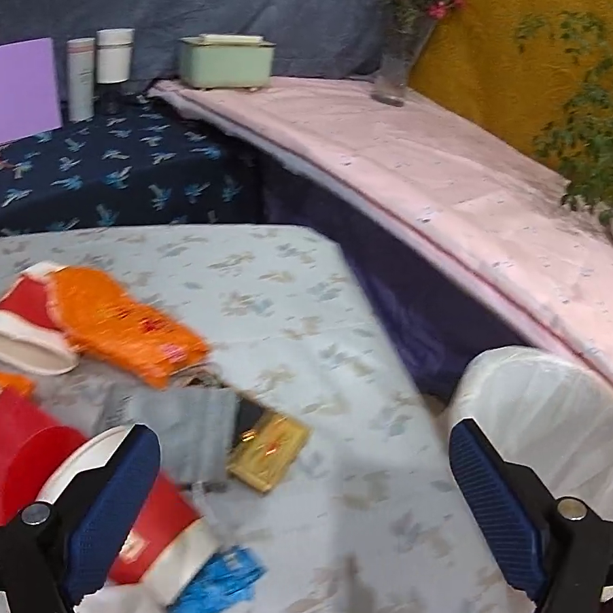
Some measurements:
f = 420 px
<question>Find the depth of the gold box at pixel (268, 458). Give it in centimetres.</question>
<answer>Roughly 24.7 centimetres</answer>
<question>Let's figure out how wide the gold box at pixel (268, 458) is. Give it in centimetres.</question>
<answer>Roughly 4.1 centimetres</answer>
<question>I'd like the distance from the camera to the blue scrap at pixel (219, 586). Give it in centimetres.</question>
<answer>Roughly 17.9 centimetres</answer>
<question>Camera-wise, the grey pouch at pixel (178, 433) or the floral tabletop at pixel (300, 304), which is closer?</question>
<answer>The grey pouch</answer>
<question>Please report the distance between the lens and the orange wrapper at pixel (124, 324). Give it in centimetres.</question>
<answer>Roughly 27.8 centimetres</answer>
